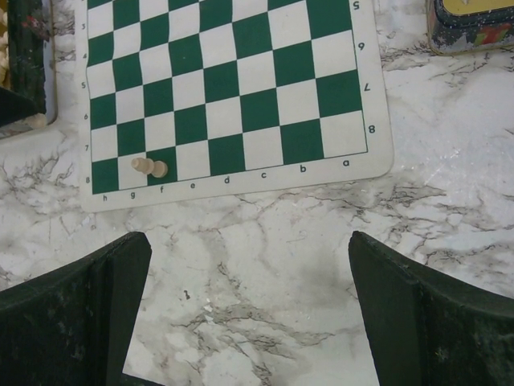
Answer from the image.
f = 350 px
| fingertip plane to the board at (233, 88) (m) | 0.22 |
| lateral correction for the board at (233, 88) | left |
